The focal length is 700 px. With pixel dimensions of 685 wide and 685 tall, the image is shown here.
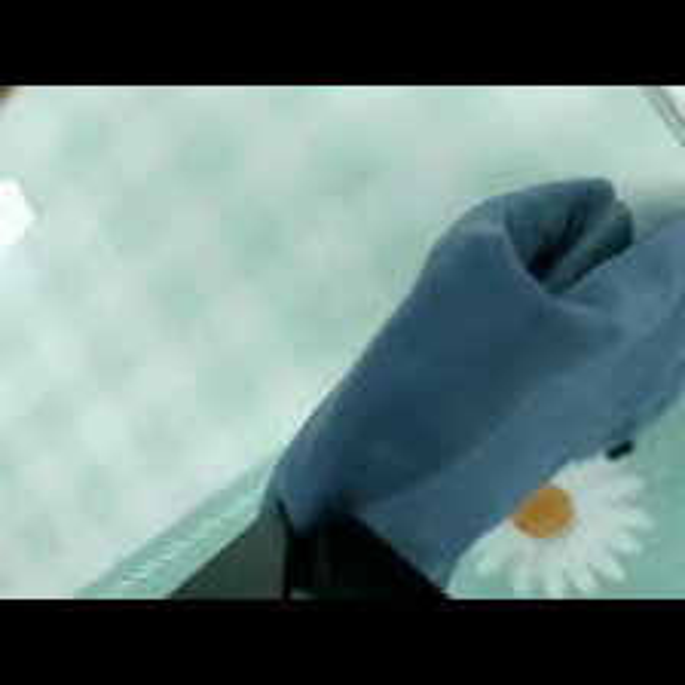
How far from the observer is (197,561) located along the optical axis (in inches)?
21.17
